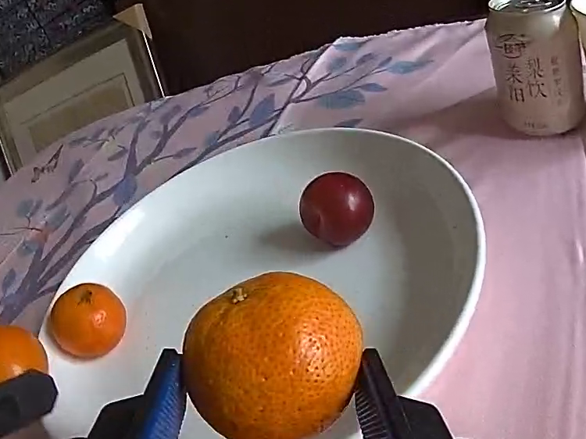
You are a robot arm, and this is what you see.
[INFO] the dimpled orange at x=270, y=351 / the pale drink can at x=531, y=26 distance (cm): 25.7
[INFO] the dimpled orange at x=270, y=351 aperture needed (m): 0.045
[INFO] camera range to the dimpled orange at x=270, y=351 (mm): 106
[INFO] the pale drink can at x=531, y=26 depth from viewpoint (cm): 23.9
